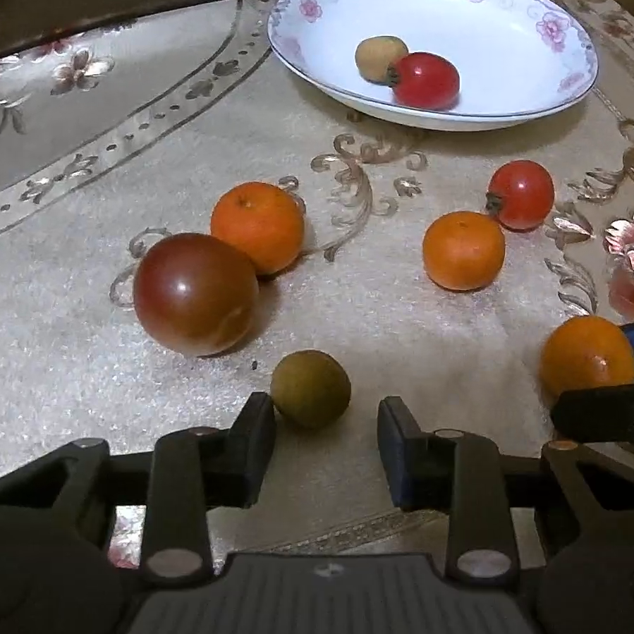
Suppose the dark red tomato at column 195, row 293 slid a tiny bit left within the picture. Would its on-screen distance from the small orange at column 589, row 360 grow?
yes

If I tell a helper to swap the dark red tomato at column 195, row 293 with the small olive-green round fruit at column 310, row 388, in which direction would they carry the dark red tomato at column 195, row 293 across the image, left or right?
right

If this were one lens of a stereo pair, which would show the smaller disparity between left and right images: the tan fruit at column 381, row 58 or the small orange at column 589, row 360?
the tan fruit

If a finger tracing straight across the picture must touch the tan fruit at column 381, row 58 before the small orange at column 589, row 360, does it start from the right or left?
left

